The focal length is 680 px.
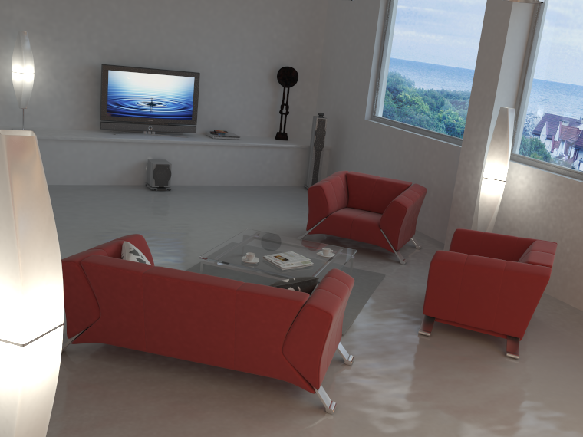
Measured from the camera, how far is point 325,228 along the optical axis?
24.8 ft

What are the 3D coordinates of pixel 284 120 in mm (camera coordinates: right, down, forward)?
(-113, -1562, 10943)

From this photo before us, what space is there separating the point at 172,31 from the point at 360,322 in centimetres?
590

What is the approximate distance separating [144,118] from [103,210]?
2.06 meters

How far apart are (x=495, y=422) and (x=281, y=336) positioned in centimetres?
150

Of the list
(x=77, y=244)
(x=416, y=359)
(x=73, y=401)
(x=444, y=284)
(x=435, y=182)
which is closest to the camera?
(x=73, y=401)

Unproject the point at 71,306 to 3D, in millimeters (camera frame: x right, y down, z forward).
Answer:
(-1399, 561, 4397)

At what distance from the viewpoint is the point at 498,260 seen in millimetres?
5310

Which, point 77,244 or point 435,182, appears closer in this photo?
point 77,244

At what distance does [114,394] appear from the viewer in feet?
13.7

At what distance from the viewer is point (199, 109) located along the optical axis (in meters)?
10.3

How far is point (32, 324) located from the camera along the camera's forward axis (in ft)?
8.07

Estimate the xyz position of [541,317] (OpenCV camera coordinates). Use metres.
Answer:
(2.32, 0.91, 6.18)

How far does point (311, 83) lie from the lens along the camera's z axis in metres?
11.0

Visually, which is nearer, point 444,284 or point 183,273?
point 183,273

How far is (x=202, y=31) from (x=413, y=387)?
6.95m

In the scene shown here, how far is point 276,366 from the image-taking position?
165 inches

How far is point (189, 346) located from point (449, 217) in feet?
14.6

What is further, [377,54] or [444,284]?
[377,54]

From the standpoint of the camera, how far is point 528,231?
7.05 m

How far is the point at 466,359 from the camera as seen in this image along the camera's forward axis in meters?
5.12

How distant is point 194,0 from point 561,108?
5467 millimetres

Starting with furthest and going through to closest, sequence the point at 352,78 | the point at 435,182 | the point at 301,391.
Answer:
1. the point at 352,78
2. the point at 435,182
3. the point at 301,391
